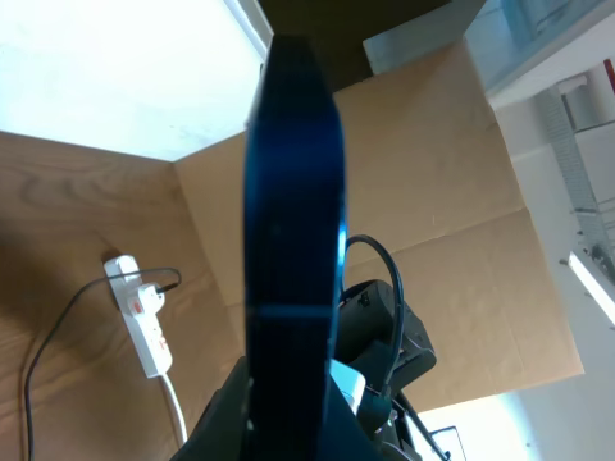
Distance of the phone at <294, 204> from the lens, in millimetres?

It's roughly 52 millimetres from the lens.

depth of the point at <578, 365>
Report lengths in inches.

Estimated at 38.9 inches.

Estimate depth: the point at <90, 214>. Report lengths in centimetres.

Depth: 67.1 centimetres.

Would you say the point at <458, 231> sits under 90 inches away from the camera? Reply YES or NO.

YES

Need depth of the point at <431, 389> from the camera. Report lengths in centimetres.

The camera is 103.7 centimetres from the point at <431, 389>.

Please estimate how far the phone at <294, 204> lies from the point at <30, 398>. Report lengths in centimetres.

Approximately 53.7 centimetres.

